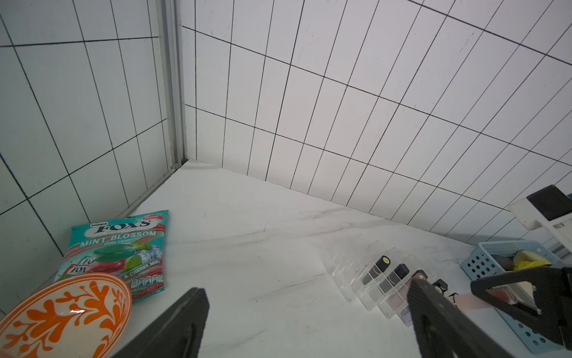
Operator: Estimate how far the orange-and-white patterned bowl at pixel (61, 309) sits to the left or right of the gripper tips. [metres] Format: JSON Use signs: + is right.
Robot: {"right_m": -0.289}
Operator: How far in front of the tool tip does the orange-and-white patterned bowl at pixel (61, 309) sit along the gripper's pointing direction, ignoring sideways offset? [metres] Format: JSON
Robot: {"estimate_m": 0.092}
